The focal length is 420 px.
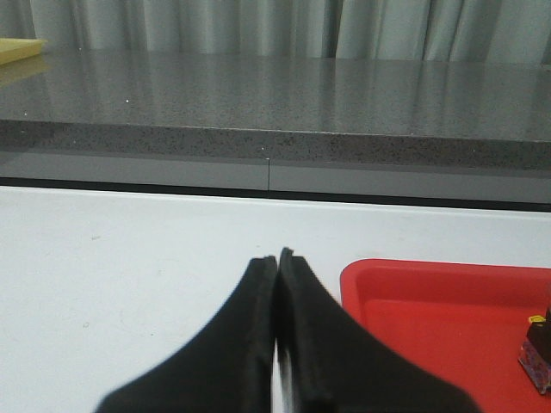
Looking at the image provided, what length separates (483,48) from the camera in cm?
108.9

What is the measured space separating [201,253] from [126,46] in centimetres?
83.8

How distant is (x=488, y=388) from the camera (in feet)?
1.004

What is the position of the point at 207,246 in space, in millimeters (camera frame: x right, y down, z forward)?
(-75, 65, 466)

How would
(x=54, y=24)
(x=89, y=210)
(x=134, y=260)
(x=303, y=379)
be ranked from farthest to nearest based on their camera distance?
(x=54, y=24) > (x=89, y=210) > (x=134, y=260) > (x=303, y=379)

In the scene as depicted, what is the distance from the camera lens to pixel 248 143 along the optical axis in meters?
0.537

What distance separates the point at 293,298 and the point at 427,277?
0.322 meters

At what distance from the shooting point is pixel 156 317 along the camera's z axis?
0.366 meters

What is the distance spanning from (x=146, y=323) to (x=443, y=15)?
3.263 ft

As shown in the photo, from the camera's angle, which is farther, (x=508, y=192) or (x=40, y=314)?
(x=508, y=192)

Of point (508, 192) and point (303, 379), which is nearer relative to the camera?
point (303, 379)

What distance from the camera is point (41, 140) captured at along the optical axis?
55.7 centimetres

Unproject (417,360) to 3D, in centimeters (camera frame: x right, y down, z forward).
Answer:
(11.0, 13.4, 33.0)

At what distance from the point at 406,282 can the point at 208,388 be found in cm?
35.2

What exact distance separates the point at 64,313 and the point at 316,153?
326 millimetres

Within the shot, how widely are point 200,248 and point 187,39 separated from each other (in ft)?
2.578

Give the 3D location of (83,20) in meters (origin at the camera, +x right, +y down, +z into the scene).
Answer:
(-0.472, -0.411, 1.046)

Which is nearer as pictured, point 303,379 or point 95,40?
point 303,379

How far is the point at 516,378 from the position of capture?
0.314m

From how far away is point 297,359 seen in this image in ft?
0.248

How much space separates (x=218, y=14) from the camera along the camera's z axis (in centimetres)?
105.7

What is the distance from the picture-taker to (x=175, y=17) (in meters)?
1.065

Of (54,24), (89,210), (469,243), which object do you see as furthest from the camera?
(54,24)
